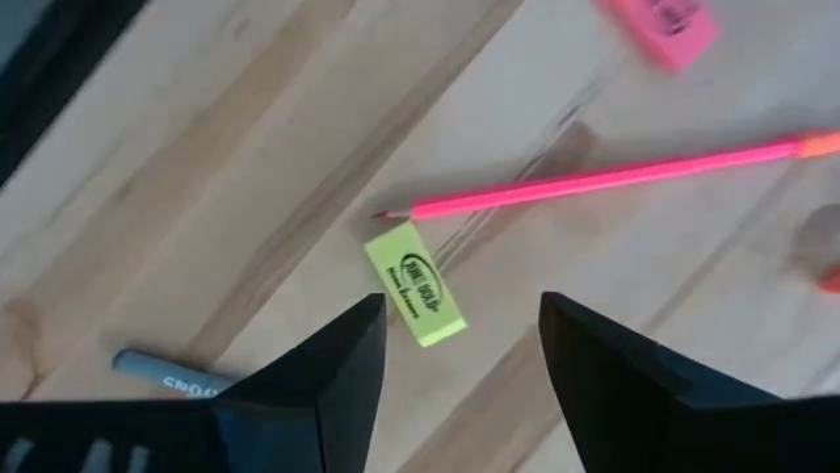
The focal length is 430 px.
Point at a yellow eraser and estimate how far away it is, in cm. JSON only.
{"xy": [398, 254], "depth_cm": 16.0}
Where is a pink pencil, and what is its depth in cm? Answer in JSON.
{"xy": [815, 145], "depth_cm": 16.4}
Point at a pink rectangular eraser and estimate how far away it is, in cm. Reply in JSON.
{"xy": [672, 25], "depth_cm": 15.3}
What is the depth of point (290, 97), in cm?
14.9
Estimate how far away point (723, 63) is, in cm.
16.1
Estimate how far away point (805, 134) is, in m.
0.166
